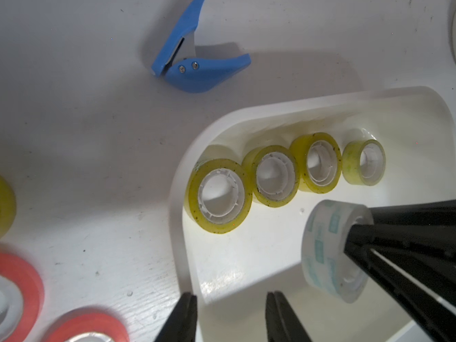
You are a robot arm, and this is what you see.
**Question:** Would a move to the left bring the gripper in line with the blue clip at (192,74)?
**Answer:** Yes.

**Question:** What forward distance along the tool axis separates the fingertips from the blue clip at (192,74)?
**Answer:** Roughly 0.095 m.

